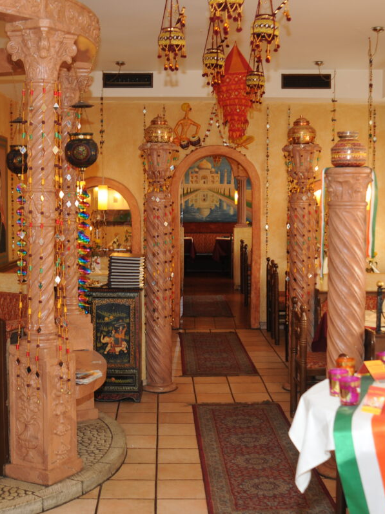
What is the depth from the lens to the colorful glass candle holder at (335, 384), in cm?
214.7
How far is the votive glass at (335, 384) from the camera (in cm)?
214.7
